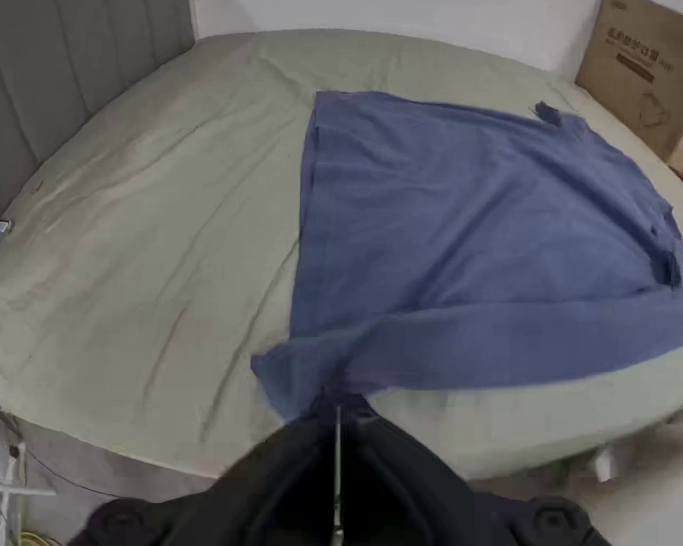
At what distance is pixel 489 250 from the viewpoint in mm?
260

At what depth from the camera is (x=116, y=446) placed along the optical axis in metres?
0.150

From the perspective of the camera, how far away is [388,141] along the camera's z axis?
1.174 ft

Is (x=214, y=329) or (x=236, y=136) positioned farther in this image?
(x=236, y=136)

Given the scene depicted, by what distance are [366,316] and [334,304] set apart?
2.5 centimetres

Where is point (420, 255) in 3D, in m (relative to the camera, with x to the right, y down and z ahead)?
(0.066, -0.014, 0.253)

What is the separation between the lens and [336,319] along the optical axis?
217mm

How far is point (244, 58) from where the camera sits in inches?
23.46

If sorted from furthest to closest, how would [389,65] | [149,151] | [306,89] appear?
[389,65] > [306,89] > [149,151]

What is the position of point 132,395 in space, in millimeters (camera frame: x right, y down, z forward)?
(-143, 85, 172)

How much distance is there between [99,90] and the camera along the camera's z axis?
0.444 metres

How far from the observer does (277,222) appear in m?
0.274

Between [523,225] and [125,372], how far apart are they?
37.7cm

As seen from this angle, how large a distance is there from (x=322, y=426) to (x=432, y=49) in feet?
3.291

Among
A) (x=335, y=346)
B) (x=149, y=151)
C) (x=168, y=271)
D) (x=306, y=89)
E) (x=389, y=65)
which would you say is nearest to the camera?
(x=335, y=346)

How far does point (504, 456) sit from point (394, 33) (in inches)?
46.46

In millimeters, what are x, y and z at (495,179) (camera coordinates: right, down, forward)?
(179, -108, 322)

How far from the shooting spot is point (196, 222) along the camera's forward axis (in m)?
0.270

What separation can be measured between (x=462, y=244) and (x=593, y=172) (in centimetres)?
31.5

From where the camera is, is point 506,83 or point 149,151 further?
point 506,83

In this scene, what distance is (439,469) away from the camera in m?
0.064

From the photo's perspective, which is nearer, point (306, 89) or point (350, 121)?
point (350, 121)

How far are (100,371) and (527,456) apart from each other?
31.0cm
